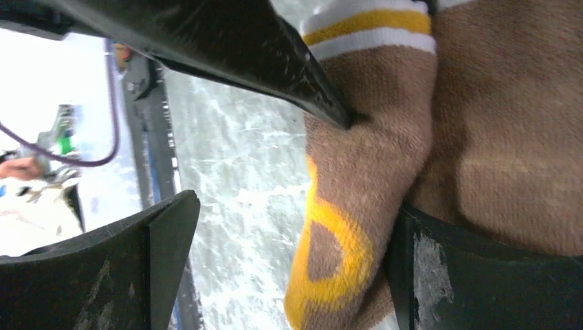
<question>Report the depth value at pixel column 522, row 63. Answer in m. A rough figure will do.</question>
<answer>It's roughly 0.10 m from the lens.</answer>
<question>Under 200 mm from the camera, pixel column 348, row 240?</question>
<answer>Yep.</answer>
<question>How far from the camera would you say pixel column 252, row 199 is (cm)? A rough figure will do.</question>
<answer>23 cm, roughly.</answer>
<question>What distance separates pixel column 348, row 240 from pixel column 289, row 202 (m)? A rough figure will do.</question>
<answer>0.10 m or so.</answer>
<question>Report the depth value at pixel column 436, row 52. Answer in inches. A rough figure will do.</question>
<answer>The camera is 5 in from pixel column 436, row 52.</answer>
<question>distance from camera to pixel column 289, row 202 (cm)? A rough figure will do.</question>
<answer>20 cm or so.</answer>
